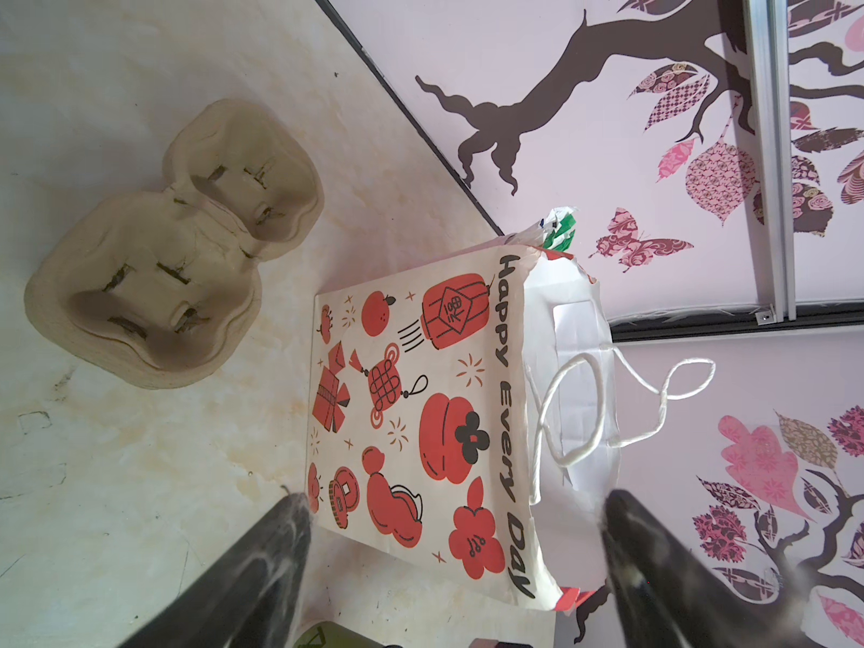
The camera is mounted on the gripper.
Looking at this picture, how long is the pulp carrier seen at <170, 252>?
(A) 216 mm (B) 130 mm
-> A
